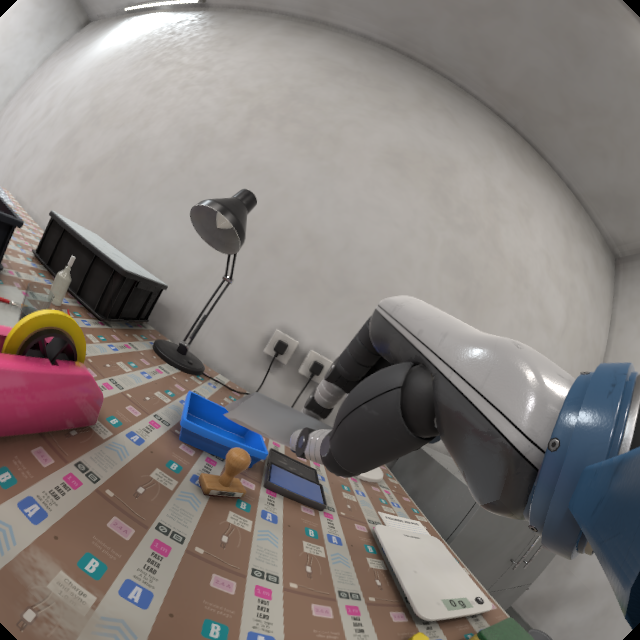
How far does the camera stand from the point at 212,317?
85.0 centimetres

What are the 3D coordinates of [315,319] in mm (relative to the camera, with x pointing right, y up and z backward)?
(-15, 2, -888)

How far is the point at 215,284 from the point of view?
856 mm

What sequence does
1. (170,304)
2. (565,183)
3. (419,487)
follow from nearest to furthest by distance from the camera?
(419,487)
(170,304)
(565,183)

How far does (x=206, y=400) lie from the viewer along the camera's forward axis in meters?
0.450

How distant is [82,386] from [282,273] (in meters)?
0.735

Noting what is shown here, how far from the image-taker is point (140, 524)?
156 mm

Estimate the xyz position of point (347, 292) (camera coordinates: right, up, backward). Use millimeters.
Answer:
(94, 94, -905)

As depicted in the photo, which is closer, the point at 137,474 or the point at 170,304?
the point at 137,474

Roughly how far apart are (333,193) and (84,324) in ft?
2.949

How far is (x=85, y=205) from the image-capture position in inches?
31.31

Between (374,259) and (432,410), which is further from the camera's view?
(374,259)

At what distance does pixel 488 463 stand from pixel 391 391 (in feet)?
0.157

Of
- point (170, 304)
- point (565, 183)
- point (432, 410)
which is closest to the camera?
point (432, 410)

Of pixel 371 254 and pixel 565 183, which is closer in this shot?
pixel 371 254

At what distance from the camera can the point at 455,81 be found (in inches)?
40.69

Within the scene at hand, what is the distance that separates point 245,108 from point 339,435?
51.93 inches

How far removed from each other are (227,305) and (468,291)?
92.5 centimetres

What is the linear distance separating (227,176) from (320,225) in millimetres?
418

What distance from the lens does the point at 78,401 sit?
19.4 cm

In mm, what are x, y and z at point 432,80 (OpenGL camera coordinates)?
(679, 1445, -1033)

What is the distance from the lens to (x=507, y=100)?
929mm

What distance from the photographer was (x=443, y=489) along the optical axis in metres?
0.589
